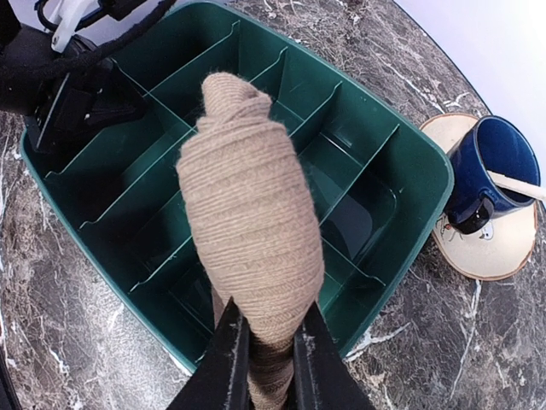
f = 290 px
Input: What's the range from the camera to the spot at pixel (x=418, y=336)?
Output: 236 mm
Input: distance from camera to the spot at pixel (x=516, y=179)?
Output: 201 mm
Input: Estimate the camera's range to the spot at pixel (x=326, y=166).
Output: 278 mm
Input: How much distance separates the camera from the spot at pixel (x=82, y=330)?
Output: 222 mm
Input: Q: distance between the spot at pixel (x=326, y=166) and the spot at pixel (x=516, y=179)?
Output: 191 mm
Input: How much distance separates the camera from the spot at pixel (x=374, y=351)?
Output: 231 mm
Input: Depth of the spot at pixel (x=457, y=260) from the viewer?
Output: 241 mm
